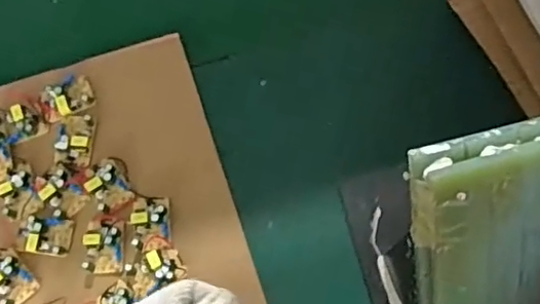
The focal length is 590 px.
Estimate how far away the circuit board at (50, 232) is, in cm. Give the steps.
Edge pixels: (19, 233), (73, 233)
True span ~ 5.2 cm
Apparent span = 73 - 19 = 54 px
Depth = focal length * true span / apparent span = 590 * 5.2 / 54 = 56.8 cm
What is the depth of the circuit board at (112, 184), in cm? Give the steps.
Edge pixels: (100, 161), (117, 210)
True span ~ 5.1 cm
Apparent span = sqrt((117 - 100)**2 + (210 - 161)**2) = 52 px
Depth = focal length * true span / apparent span = 590 * 5.1 / 52 = 57.9 cm
